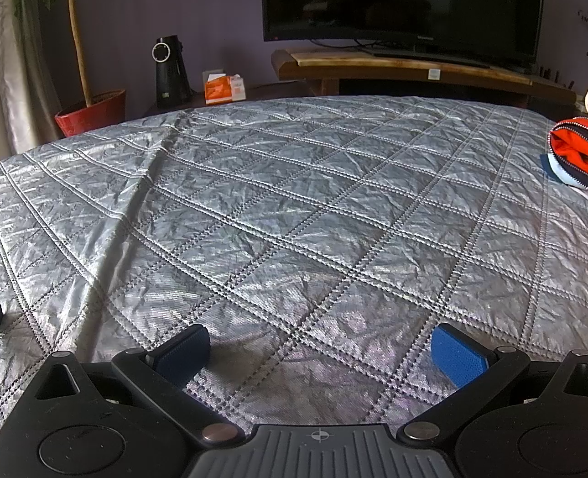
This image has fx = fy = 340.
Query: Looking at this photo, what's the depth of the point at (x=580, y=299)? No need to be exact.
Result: 157 mm
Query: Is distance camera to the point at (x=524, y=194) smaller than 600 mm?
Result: yes
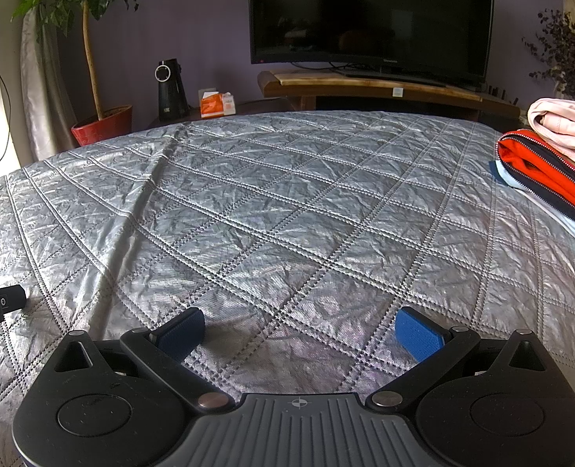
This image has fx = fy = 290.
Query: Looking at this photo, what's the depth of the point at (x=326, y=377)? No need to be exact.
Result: 128 mm
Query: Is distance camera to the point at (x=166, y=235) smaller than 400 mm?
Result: yes
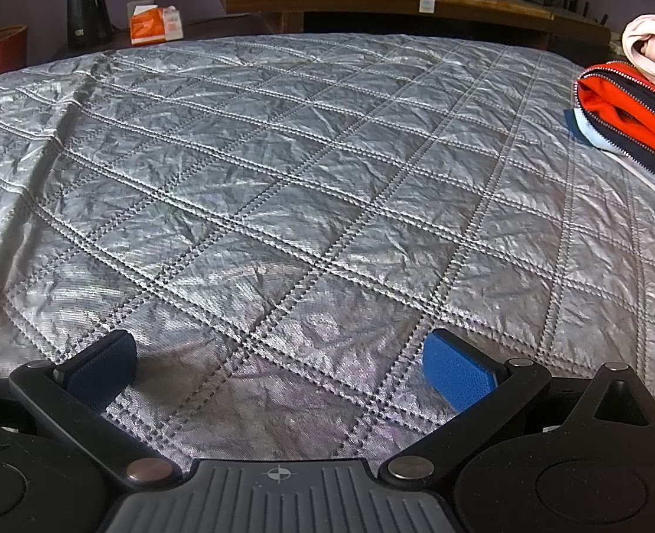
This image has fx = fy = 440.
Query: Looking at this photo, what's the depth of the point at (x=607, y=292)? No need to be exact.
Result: 193 mm
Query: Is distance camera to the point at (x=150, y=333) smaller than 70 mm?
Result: no
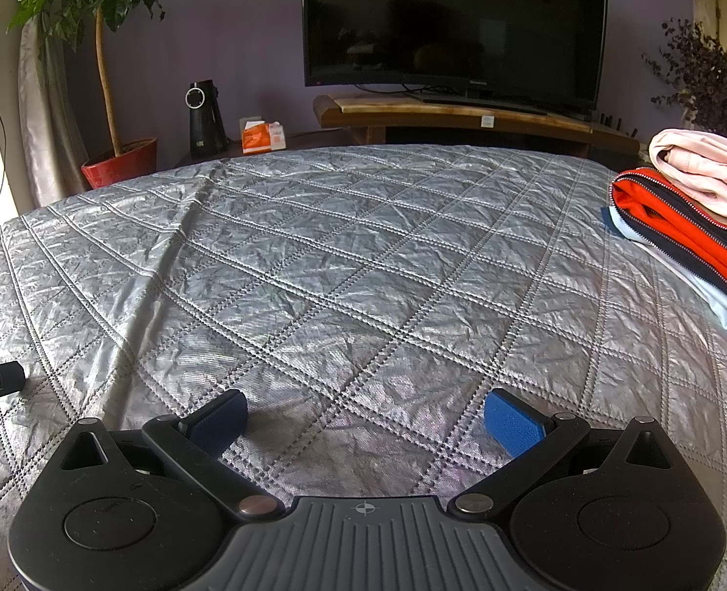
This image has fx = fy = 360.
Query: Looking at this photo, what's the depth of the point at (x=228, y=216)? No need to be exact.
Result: 324 mm
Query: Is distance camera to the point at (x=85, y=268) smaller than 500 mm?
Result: yes
